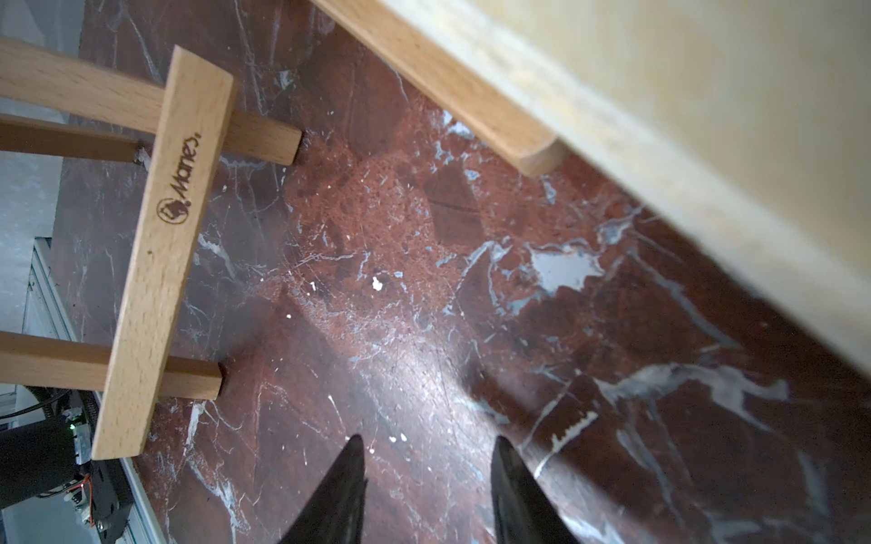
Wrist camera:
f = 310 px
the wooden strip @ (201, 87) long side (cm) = 18.9
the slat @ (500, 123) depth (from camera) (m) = 0.074
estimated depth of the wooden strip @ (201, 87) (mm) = 115
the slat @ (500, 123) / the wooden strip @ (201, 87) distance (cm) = 11.5
